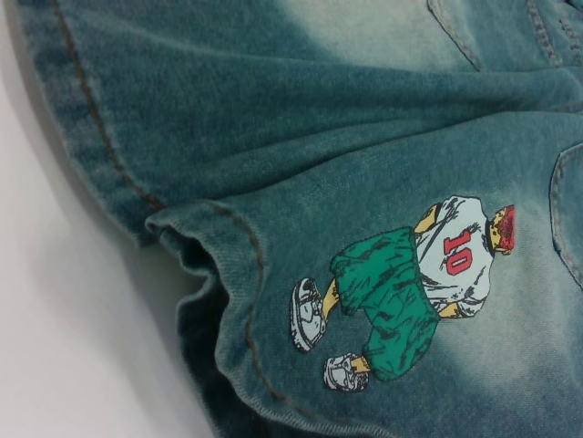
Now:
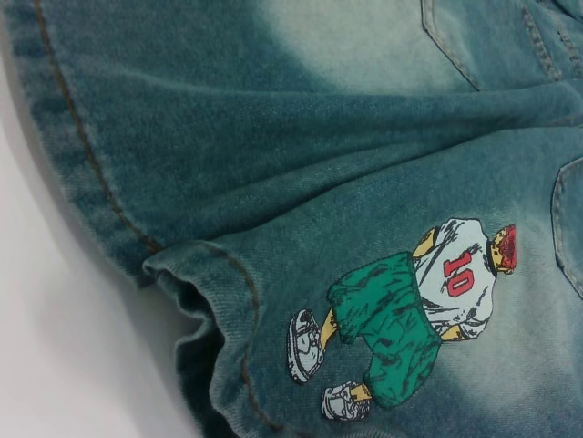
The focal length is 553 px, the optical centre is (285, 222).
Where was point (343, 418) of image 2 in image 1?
[345, 388]
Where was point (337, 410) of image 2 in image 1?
[339, 380]
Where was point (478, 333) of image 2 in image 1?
[475, 312]
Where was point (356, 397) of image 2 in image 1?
[356, 368]
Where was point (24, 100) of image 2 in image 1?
[26, 50]
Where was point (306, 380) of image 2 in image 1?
[309, 348]
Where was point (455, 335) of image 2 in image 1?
[453, 312]
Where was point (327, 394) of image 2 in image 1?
[329, 364]
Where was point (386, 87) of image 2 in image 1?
[390, 63]
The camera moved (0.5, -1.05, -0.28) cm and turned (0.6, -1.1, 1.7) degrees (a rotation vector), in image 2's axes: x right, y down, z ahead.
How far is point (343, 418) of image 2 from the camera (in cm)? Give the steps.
Same point in image 1: (345, 388)
Lens distortion: small
Corrected for the turn = (345, 388) rotated by (-0.6, 1.1, -1.7) degrees = (361, 393)
Disparity in y = 393 - 418 = -25 px
Pixels from centre = 393 - 222 = 171 px
Depth = (focal length * move down - pixels from centre * move ahead) / disparity = (553 * (-1.05) - 171 * (-0.28)) / (-25) = (-580.65 - (-47.88)) / (-25) = -532.77 / (-25) = 21.3 cm
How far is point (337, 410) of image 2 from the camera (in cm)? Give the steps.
Same point in image 1: (339, 380)
Lens distortion: small
Corrected for the turn = (339, 380) rotated by (-0.6, 1.1, -1.7) degrees = (355, 385)
Disparity in y = 385 - 410 = -25 px
Pixels from centre = 385 - 222 = 163 px
Depth = (focal length * move down - pixels from centre * move ahead) / disparity = (553 * (-1.05) - 163 * (-0.28)) / (-25) = (-580.65 - (-45.64)) / (-25) = -535.01 / (-25) = 21.4 cm
